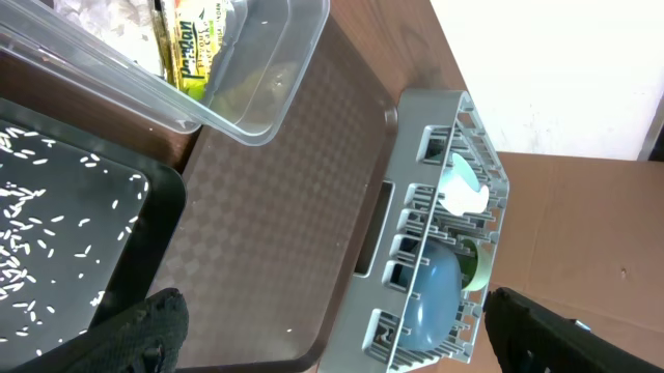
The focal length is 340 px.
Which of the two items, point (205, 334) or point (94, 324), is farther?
point (205, 334)

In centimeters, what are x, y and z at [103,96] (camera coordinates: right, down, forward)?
(-16.0, -6.3, 23.0)

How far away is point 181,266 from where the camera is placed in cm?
29.6

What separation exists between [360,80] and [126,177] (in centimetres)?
32.0

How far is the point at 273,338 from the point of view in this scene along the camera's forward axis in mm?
404

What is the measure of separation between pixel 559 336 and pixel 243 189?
0.303 metres

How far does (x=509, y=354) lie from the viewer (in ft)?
0.279

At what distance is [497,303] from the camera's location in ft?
0.302

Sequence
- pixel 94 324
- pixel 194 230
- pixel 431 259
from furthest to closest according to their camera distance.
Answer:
pixel 431 259 > pixel 194 230 > pixel 94 324

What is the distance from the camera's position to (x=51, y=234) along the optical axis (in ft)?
0.719

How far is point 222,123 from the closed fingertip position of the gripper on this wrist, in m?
0.136

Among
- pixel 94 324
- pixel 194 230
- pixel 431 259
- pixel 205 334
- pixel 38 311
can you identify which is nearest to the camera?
pixel 38 311

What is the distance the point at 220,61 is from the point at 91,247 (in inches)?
6.89

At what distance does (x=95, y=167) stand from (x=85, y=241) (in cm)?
5.3

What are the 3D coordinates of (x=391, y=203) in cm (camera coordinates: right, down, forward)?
(8.6, 2.4, 50.9)

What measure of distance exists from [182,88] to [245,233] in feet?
0.510

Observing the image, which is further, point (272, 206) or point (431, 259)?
point (431, 259)

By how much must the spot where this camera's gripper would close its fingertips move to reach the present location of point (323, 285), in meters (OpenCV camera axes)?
(-0.014, 0.101, 0.369)

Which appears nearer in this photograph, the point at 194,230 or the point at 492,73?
the point at 194,230

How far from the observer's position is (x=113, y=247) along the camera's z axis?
25.0cm

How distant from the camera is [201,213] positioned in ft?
0.999

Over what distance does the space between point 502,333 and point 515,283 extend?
38.53 inches

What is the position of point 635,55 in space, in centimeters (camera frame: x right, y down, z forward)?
(52.1, -22.9, 57.8)

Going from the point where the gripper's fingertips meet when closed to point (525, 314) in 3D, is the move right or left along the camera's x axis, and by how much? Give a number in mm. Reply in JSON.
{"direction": "right", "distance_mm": 46}

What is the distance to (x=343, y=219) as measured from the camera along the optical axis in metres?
0.479

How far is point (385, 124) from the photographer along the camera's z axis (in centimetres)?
53.2

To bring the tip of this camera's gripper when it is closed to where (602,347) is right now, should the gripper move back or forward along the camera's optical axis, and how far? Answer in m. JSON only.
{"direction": "back", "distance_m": 0.034}
